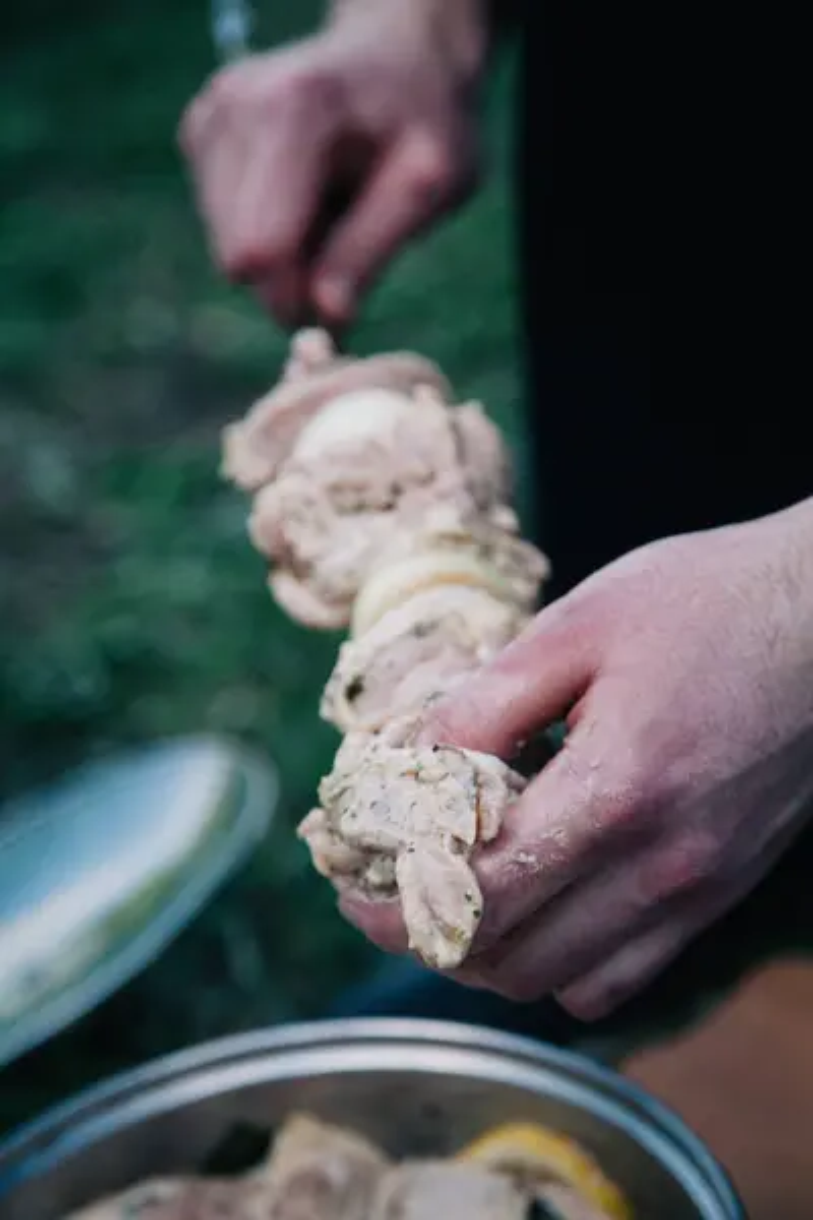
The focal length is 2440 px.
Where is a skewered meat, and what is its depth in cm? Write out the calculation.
Position in the image: (407, 606)
Edges: (358, 362), (438, 966)
Apparent size = √((438 - 358)² + (966 - 362)²) = 609 px
True size ≈ 20.0 cm
Depth = focal length · true size / apparent size = 2440 · 20.0 / 609 = 80.1 cm
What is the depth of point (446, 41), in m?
1.011
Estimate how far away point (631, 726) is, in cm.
66.3
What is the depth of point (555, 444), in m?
1.086
